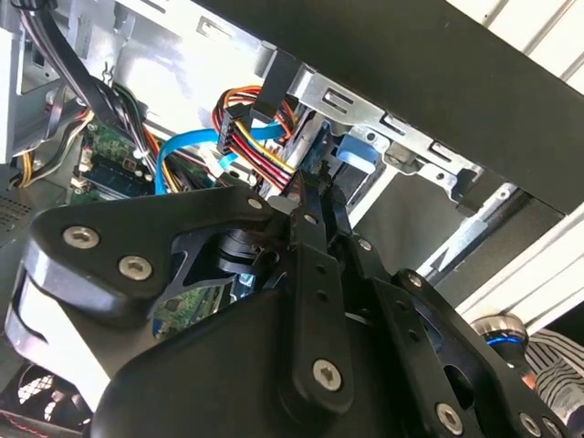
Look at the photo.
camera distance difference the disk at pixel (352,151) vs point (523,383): 5.5 cm
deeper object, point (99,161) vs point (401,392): point (99,161)
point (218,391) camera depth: 6.2 cm
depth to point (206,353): 6.8 cm
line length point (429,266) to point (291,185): 7.7 cm
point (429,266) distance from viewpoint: 17.2 cm
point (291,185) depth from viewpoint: 15.8 cm
